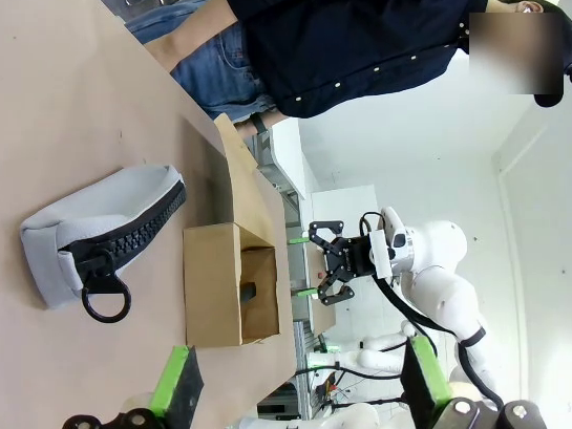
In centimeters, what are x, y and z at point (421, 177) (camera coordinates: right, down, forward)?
(128.0, -35.5, 343.4)

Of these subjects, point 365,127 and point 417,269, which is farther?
point 365,127

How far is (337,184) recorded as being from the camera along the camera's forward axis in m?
3.675

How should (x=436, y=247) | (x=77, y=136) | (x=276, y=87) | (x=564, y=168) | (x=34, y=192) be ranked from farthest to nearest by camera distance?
(x=564, y=168) > (x=276, y=87) > (x=436, y=247) > (x=77, y=136) > (x=34, y=192)

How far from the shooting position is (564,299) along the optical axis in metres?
2.231

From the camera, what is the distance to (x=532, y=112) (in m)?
2.387

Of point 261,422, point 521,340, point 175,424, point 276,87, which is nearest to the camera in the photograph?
point 175,424

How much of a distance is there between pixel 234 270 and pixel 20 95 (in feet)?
1.195

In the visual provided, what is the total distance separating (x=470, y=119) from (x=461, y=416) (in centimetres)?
303.6

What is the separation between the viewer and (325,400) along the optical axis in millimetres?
2231

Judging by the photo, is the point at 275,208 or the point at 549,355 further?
the point at 549,355

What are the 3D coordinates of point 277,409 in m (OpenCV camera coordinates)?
(-0.047, 1.238, 2.196)

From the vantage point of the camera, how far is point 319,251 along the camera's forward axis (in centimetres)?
246.3

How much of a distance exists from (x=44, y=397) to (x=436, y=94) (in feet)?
8.772

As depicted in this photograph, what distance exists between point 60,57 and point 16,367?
30.9cm

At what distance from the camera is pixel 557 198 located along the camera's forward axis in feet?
7.386

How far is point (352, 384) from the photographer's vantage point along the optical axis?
2.945 m

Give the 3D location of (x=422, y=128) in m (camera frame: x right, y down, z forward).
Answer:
(1.081, -0.688, 2.836)

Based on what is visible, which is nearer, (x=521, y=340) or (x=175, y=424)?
(x=175, y=424)

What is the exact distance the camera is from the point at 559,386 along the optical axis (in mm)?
2170

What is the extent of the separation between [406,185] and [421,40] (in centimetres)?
292.8

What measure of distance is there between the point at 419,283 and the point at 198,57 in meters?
0.623

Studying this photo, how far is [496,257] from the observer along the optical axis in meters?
3.163
